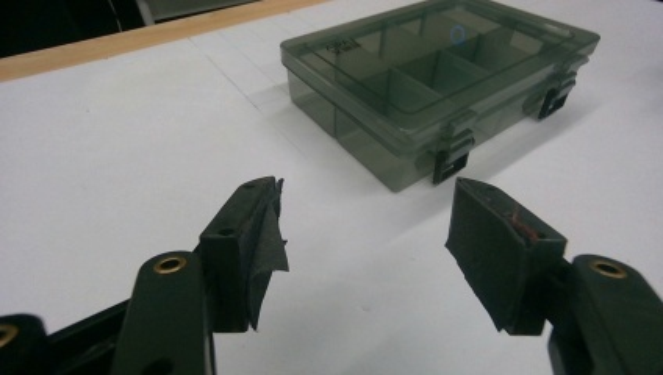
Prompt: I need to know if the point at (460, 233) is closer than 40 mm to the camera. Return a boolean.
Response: false

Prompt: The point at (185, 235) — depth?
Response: 185 mm

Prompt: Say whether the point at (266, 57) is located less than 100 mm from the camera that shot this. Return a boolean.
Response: false

